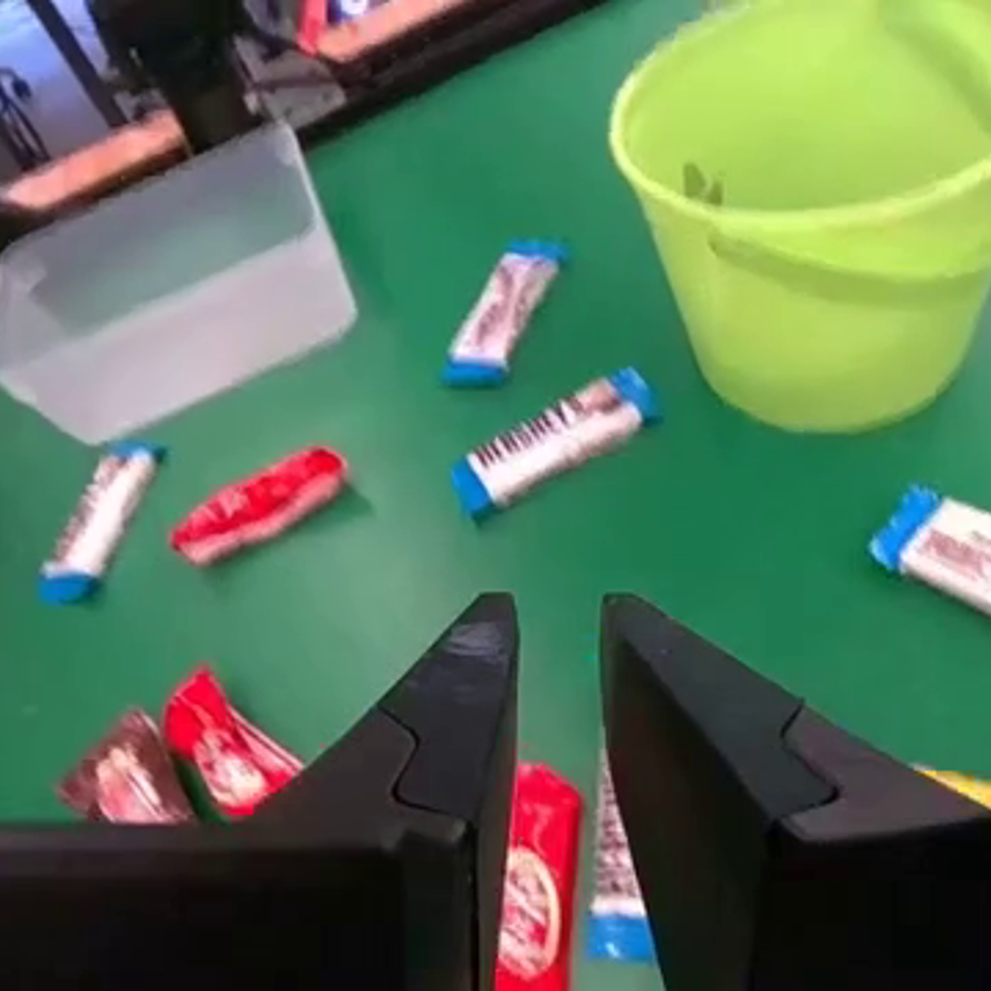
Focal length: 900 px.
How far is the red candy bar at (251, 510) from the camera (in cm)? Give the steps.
Real size ≈ 8.4 cm
Opposite edges: (175, 549), (344, 464)
Apparent size = √((344 − 175)² + (549 − 464)²) = 189 px
Distance from the camera = focal length × real size / apparent size = 900 × 8.4 / 189 = 40.0 cm
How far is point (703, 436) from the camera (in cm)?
37.0
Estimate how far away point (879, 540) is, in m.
0.306
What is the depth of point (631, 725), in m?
0.092
